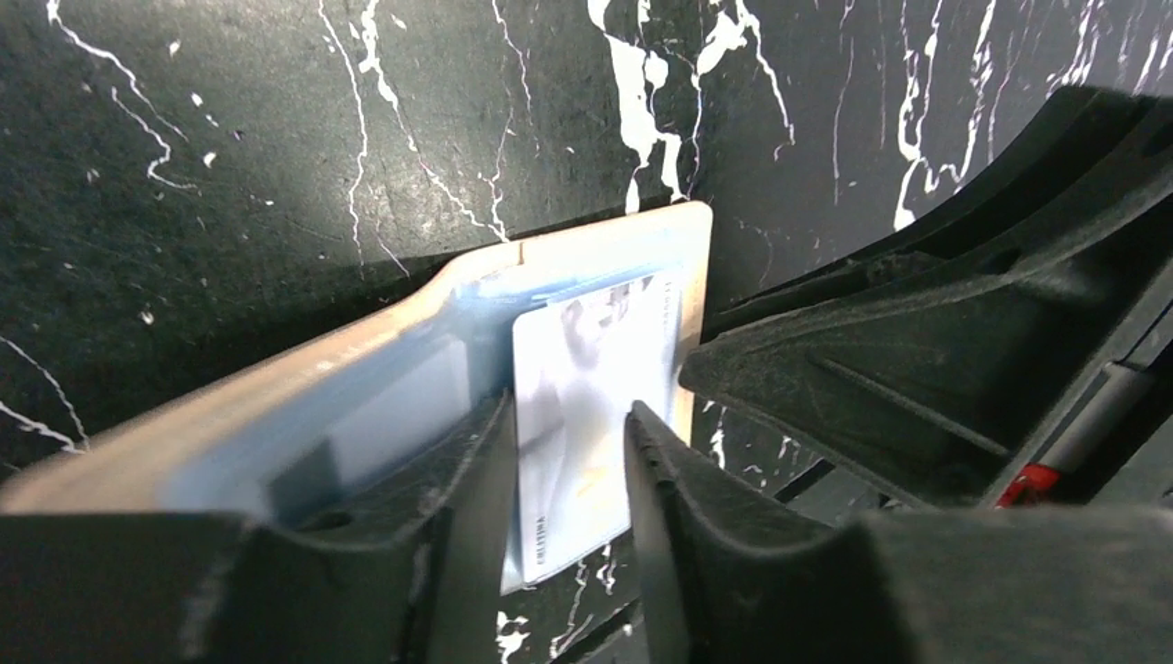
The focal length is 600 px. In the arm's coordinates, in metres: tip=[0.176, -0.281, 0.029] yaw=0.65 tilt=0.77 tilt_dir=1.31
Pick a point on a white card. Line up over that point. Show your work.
White card: pixel (592, 342)
Going straight down, the gripper lands at: (554, 400)
Offset right in the image ≈ 0.013 m
Offset up in the image ≈ 0.012 m
Image right, in the arm's axes = (cos(yaw), sin(yaw)) = (cos(0.65), sin(0.65)) = (0.796, 0.605)
Image up, in the arm's axes = (-sin(yaw), cos(yaw)) = (-0.605, 0.796)
Move = offset right × image right + offset up × image up = 0.013 × (0.796, 0.605) + 0.012 × (-0.605, 0.796) = (0.003, 0.017) m
New position = tip + move = (0.176, -0.281) + (0.003, 0.017) = (0.179, -0.264) m
Length of the move = √(0.003² + 0.017²) = 0.017 m
Lined up to begin with (within 0.02 m)? 0.017 < 0.02, so yes
